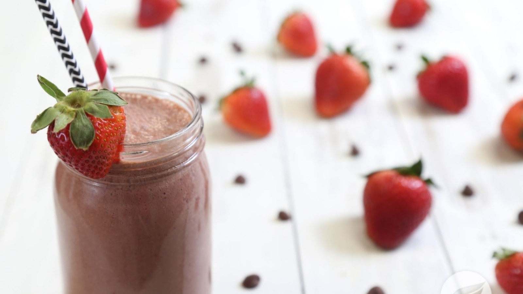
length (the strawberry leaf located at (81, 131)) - 1.9 cm.
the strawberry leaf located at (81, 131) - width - 1.2 cm.
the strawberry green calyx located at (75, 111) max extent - 4.4 cm.
